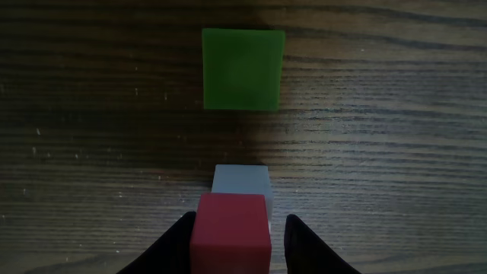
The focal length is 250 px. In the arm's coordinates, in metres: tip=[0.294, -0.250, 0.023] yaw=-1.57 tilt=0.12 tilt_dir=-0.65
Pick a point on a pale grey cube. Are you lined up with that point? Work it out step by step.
Pale grey cube: at (241, 181)
Where the gripper would land: (238, 228)
Error right in the image: about 0.001 m
Error up in the image: about 0.010 m
Image right, in the arm's axes = (cos(yaw), sin(yaw)) = (cos(-1.57), sin(-1.57)) = (0.001, -1.000)
Image up, in the arm's axes = (-sin(yaw), cos(yaw)) = (1.000, 0.001)
Move = error right * image right + error up * image up = 0.001 * (0.001, -1.000) + 0.010 * (1.000, 0.001) = (0.010, -0.001) m
New position = tip + move = (0.294, -0.250) + (0.010, -0.001) = (0.304, -0.251) m
Length of the move = sqrt(0.010^2 + (-0.001)^2) = 0.010 m
Lined up (within 0.02 m)? 0.010 < 0.02, so yes
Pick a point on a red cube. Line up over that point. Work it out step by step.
Red cube: at (230, 231)
Where the gripper would land: (238, 228)
Error right in the image: about -0.003 m
Error up in the image: about 0.011 m
Image right, in the arm's axes = (cos(yaw), sin(yaw)) = (cos(-1.57), sin(-1.57)) = (0.001, -1.000)
Image up, in the arm's axes = (-sin(yaw), cos(yaw)) = (1.000, 0.001)
Move = error right * image right + error up * image up = -0.003 * (0.001, -1.000) + 0.011 * (1.000, 0.001) = (0.011, 0.003) m
New position = tip + move = (0.294, -0.250) + (0.011, 0.003) = (0.305, -0.247) m
Length of the move = sqrt(0.011^2 + 0.003^2) = 0.011 m
Lined up before the move (within 0.02 m)? 0.011 < 0.02, so yes
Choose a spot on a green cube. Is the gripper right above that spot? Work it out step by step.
Green cube: at (242, 69)
Where the gripper would land: (238, 228)
Error right in the image: about 0.002 m
Error up in the image: about 0.060 m
Image right, in the arm's axes = (cos(yaw), sin(yaw)) = (cos(-1.57), sin(-1.57)) = (0.001, -1.000)
Image up, in the arm's axes = (-sin(yaw), cos(yaw)) = (1.000, 0.001)
Move = error right * image right + error up * image up = 0.002 * (0.001, -1.000) + 0.060 * (1.000, 0.001) = (0.060, -0.002) m
New position = tip + move = (0.294, -0.250) + (0.060, -0.002) = (0.354, -0.252) m
Length of the move = sqrt(0.060^2 + (-0.002)^2) = 0.060 m
Lined up (within 0.02 m)? 0.060 >= 0.02, so no
